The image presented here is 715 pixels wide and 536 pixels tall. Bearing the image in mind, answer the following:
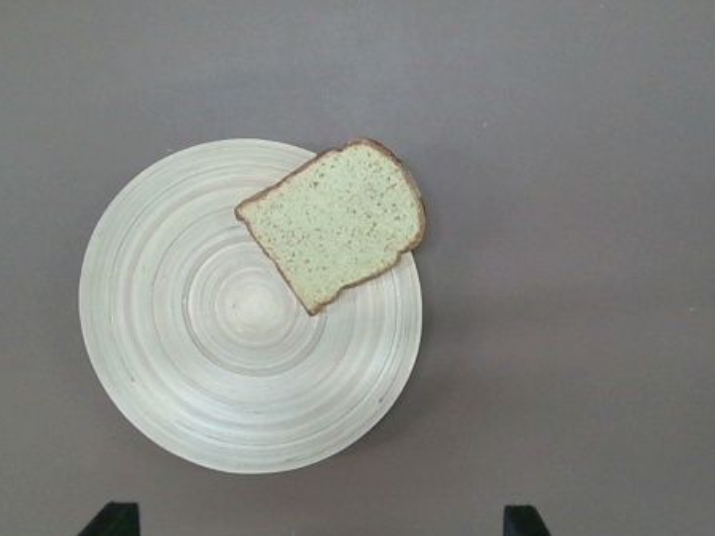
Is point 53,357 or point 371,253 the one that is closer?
point 371,253

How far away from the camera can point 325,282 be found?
53.4 centimetres

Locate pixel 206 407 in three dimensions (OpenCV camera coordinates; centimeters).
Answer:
(-14.1, 13.0, 57.1)

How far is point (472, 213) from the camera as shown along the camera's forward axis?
1.833 feet

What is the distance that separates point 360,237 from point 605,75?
259 millimetres

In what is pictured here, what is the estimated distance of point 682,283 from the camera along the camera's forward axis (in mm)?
562

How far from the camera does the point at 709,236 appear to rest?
555 millimetres

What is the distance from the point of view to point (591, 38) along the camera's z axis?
0.535m

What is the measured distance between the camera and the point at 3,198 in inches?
22.19

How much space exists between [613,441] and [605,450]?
0.012 metres

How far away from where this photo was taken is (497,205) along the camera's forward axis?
1.828 feet

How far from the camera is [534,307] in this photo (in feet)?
1.869

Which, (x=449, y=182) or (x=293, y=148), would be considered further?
(x=449, y=182)

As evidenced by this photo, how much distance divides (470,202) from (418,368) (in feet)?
0.530

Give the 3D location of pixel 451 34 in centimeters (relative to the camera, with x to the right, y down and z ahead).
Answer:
(8.1, -20.2, 53.7)

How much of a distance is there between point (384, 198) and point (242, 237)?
14.1 centimetres

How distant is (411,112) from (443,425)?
0.294 m

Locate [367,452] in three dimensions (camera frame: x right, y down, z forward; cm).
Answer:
(0.9, 17.9, 59.4)

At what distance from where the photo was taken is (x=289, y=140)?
55.3 centimetres

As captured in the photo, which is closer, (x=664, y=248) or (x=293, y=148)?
(x=293, y=148)

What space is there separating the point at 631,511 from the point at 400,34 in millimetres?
504
